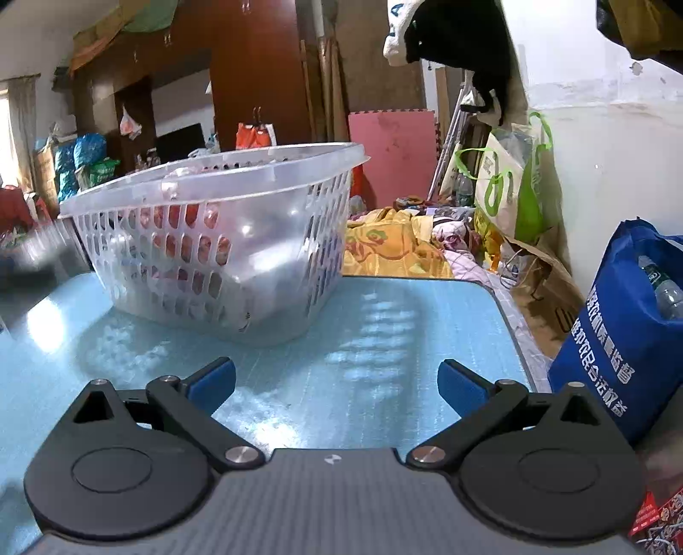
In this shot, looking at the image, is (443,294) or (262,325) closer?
(262,325)

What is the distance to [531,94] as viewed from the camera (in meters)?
0.756

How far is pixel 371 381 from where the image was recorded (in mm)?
193

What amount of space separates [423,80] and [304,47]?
1036 mm

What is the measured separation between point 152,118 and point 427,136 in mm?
2776

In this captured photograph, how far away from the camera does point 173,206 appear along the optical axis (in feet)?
0.569

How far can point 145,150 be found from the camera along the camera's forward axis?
2638 millimetres

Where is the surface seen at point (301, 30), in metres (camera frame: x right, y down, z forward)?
(-0.267, -1.898, 1.804)

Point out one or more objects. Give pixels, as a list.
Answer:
- blue bag [618, 337]

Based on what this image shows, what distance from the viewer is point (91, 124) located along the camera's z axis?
7.498 feet

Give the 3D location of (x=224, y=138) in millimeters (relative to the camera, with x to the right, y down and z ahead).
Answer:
(-897, -1169, 2229)

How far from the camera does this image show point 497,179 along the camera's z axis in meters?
0.764

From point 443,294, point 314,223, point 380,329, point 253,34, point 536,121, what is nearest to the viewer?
point 314,223

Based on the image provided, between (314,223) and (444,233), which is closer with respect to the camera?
(314,223)

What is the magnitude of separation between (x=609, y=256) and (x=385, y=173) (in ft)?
7.694

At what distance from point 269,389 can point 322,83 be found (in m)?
2.622

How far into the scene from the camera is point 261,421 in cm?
16.9

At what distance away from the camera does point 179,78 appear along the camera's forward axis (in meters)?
2.392
